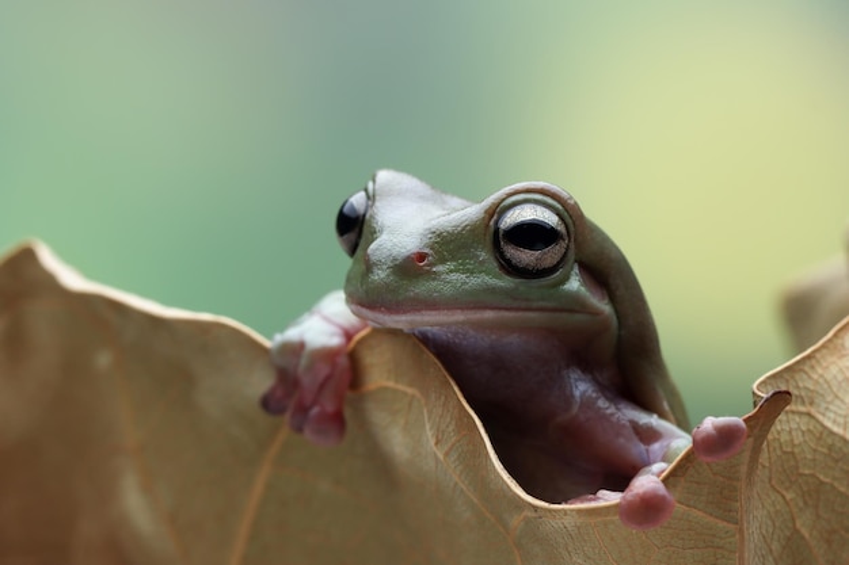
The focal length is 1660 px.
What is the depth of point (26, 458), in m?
0.19
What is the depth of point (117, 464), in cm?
18.5
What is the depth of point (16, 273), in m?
0.18
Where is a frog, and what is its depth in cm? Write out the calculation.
Position in the image: (505, 340)
Opposite edges: (338, 239), (733, 454)
Size in pixels = √((733 - 338)² + (454 - 239)²) = 450 px
True size ≈ 4.4 cm
Distance from the camera = focal length × true size / size in pixels = 1660 × 4.4 / 450 = 16.2 cm
